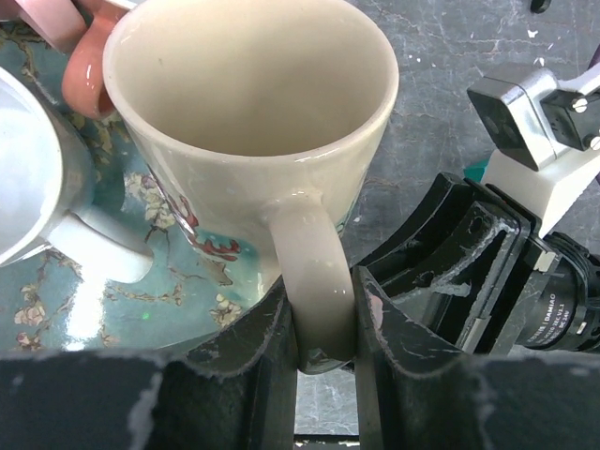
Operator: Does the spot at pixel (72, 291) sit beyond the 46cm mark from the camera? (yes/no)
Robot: no
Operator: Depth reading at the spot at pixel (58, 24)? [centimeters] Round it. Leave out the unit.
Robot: 16
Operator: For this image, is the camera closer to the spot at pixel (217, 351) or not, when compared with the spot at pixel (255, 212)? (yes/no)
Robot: yes
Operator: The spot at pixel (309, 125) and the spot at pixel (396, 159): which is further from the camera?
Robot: spot at pixel (396, 159)
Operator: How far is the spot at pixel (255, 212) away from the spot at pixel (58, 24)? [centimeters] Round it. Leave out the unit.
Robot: 11
